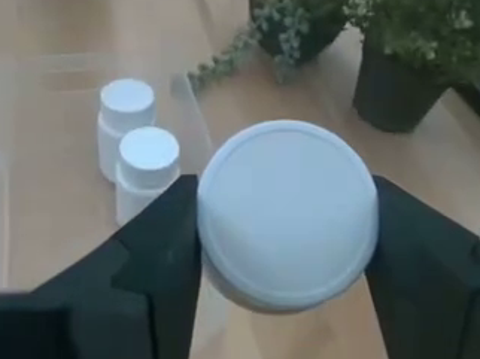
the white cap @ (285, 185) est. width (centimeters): 3.3
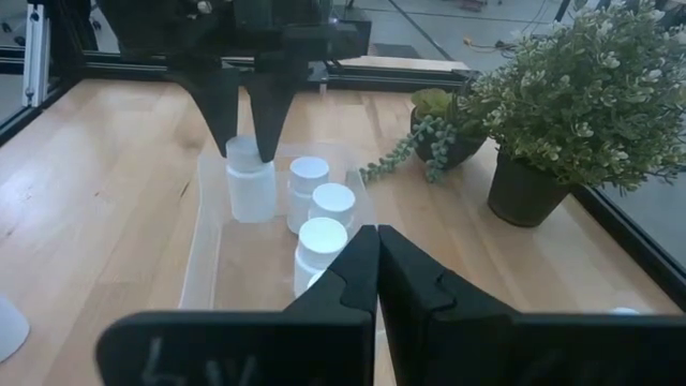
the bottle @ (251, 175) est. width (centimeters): 3.9
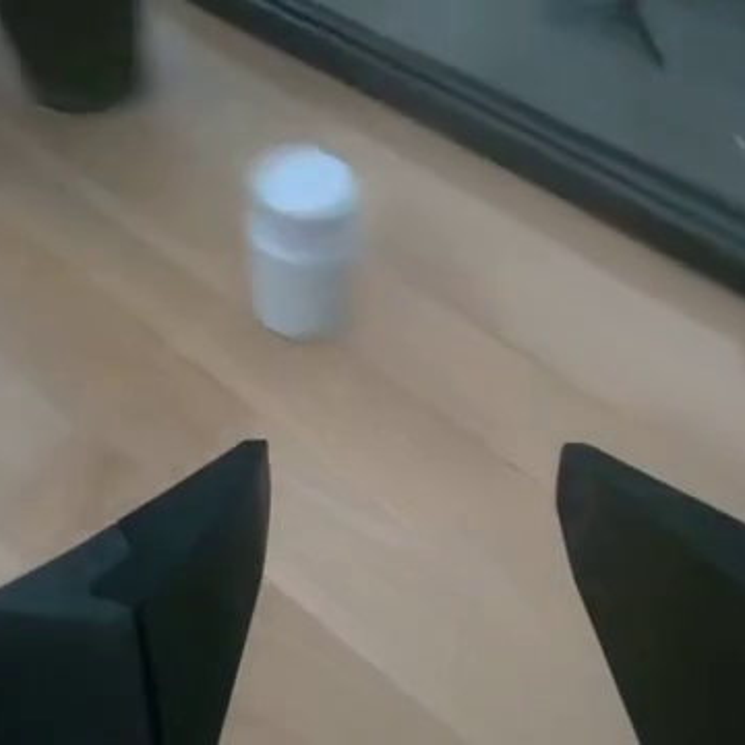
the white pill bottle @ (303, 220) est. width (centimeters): 4.2
